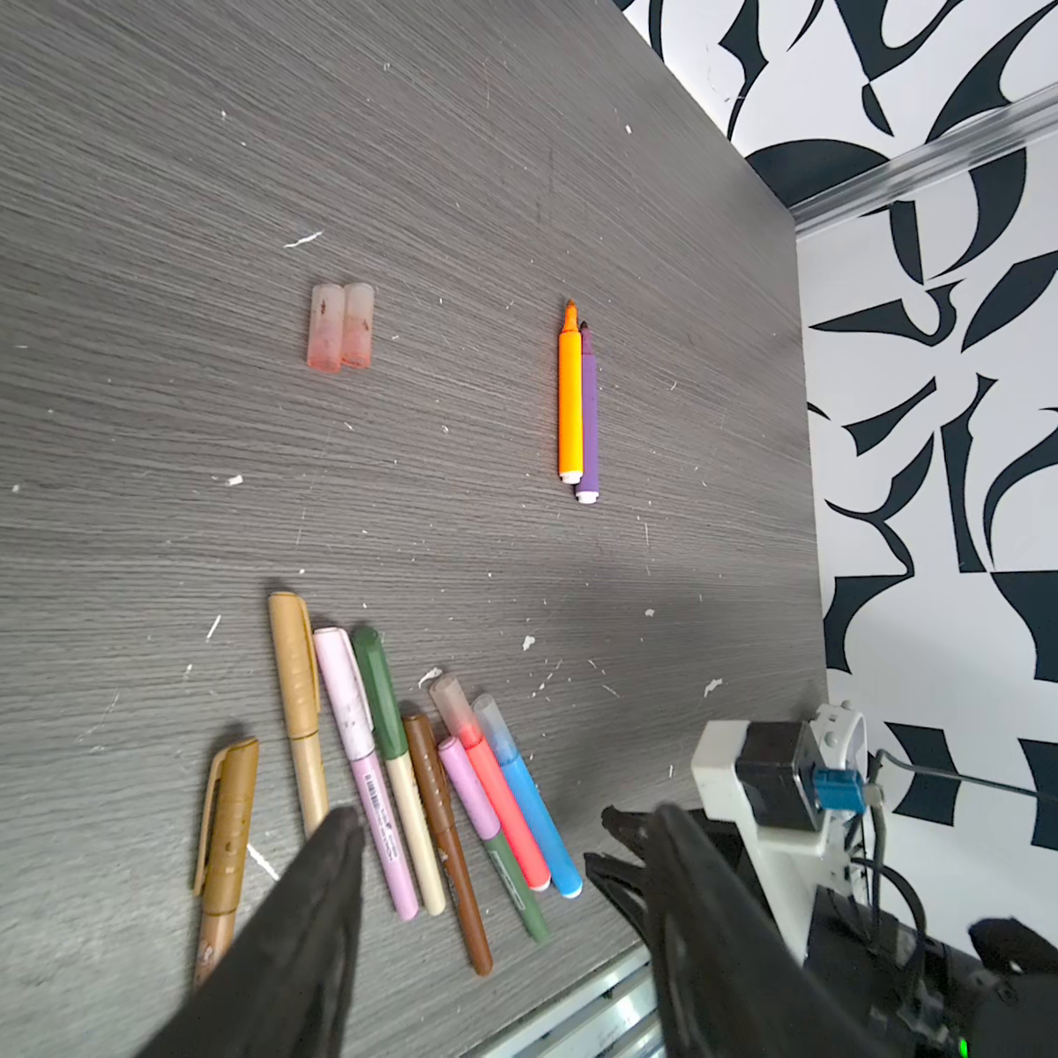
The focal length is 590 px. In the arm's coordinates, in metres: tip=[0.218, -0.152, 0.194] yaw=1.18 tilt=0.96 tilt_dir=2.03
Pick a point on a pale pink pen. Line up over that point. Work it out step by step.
Pale pink pen: at (340, 674)
Spot straight below the gripper: (158, 725)
Offset right in the image ≈ 0.069 m
Offset up in the image ≈ 0.016 m
Image right, in the arm's axes = (cos(yaw), sin(yaw)) = (cos(1.18), sin(1.18)) = (0.381, 0.925)
Image up, in the arm's axes = (-sin(yaw), cos(yaw)) = (-0.925, 0.381)
Move = offset right × image right + offset up × image up = 0.069 × (0.381, 0.925) + 0.016 × (-0.925, 0.381) = (0.011, 0.070) m
Target = tip + move = (0.218, -0.152) + (0.011, 0.070) = (0.229, -0.082) m
Distance to move = √(0.011² + 0.070²) = 0.071 m
Lined up before the move (within 0.02 m)? 0.071 ≥ 0.02, so no
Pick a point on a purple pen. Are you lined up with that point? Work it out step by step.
Purple pen: at (587, 487)
Spot straight below the gripper: (158, 725)
Offset right in the image ≈ 0.247 m
Offset up in the image ≈ 0.123 m
Image right, in the arm's axes = (cos(yaw), sin(yaw)) = (cos(1.18), sin(1.18)) = (0.381, 0.925)
Image up, in the arm's axes = (-sin(yaw), cos(yaw)) = (-0.925, 0.381)
Move = offset right × image right + offset up × image up = 0.247 × (0.381, 0.925) + 0.123 × (-0.925, 0.381) = (-0.020, 0.275) m
Target = tip + move = (0.218, -0.152) + (-0.020, 0.275) = (0.198, 0.123) m
Distance to move = √((-0.020)² + 0.275²) = 0.276 m
Lined up (within 0.02 m)? 0.276 ≥ 0.02, so no
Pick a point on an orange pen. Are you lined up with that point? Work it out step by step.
Orange pen: at (569, 324)
Spot straight below the gripper: (158, 725)
Offset right in the image ≈ 0.231 m
Offset up in the image ≈ 0.229 m
Image right, in the arm's axes = (cos(yaw), sin(yaw)) = (cos(1.18), sin(1.18)) = (0.381, 0.925)
Image up, in the arm's axes = (-sin(yaw), cos(yaw)) = (-0.925, 0.381)
Move = offset right × image right + offset up × image up = 0.231 × (0.381, 0.925) + 0.229 × (-0.925, 0.381) = (-0.124, 0.301) m
Target = tip + move = (0.218, -0.152) + (-0.124, 0.301) = (0.094, 0.149) m
Distance to move = √((-0.124)² + 0.301²) = 0.326 m
Lined up (within 0.02 m)? 0.326 ≥ 0.02, so no
